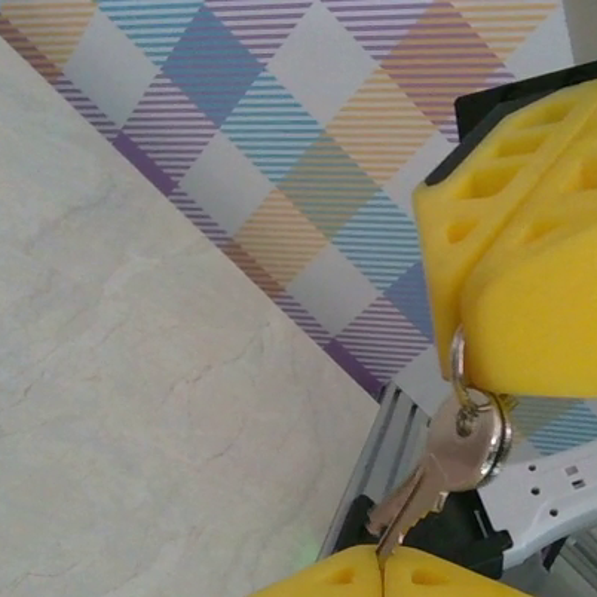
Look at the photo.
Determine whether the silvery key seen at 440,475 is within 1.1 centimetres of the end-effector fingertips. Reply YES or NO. NO
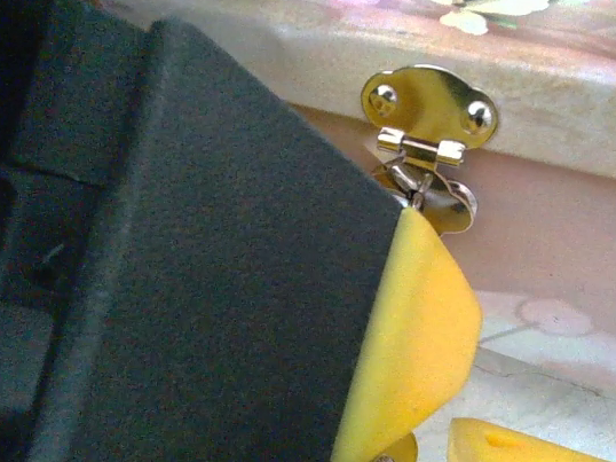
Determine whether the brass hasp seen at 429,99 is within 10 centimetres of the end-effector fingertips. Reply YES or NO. YES
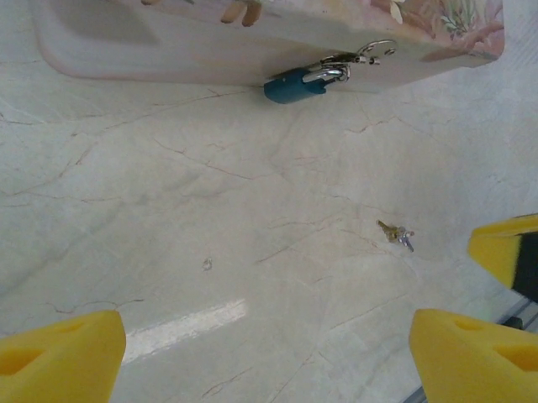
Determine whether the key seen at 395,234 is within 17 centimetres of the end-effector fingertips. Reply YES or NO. NO
